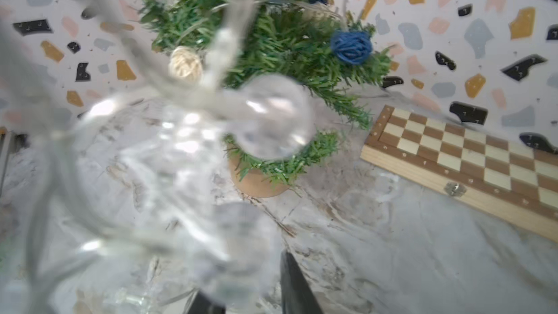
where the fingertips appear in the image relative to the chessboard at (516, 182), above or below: Below
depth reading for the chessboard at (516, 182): 28.6 cm
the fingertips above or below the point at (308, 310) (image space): Above
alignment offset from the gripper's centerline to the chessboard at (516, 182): Right by 33.0 cm; down by 8.8 cm
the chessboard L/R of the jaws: Right
